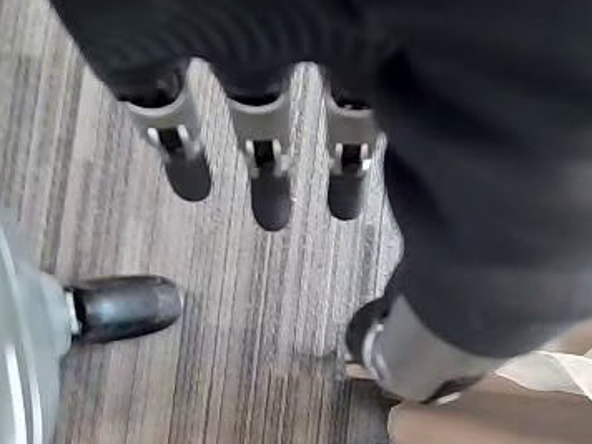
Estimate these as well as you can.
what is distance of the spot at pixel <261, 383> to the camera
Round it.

approximately 57 centimeters

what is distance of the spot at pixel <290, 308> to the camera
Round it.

approximately 60 centimeters

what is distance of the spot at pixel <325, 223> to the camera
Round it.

approximately 63 centimeters

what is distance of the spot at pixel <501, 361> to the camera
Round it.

approximately 9 centimeters

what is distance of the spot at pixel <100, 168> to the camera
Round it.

approximately 56 centimeters

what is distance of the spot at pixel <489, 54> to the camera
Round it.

approximately 5 centimeters

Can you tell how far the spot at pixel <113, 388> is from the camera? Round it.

approximately 52 centimeters

